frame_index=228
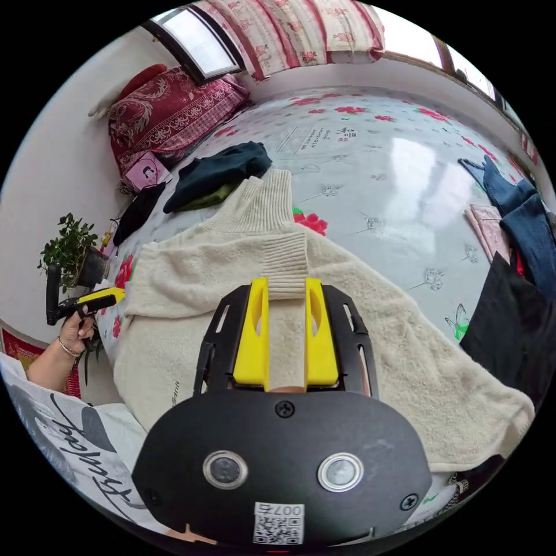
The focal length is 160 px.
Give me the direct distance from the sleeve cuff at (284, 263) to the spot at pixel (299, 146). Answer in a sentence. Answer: I'd say 396mm.
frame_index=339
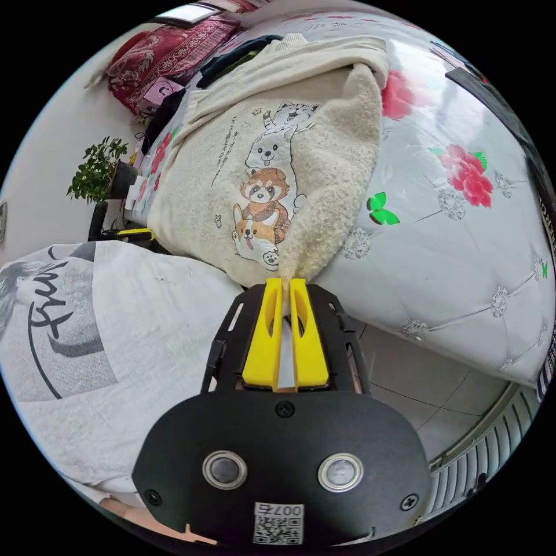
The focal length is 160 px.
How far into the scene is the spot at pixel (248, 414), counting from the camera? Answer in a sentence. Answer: It's 43mm away.
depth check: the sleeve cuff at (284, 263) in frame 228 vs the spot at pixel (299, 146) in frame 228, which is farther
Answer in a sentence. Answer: The spot at pixel (299, 146) in frame 228 is further away.
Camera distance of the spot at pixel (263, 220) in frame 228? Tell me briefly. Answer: Around 265mm.
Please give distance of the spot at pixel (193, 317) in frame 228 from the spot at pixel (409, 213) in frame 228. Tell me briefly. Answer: roughly 403mm
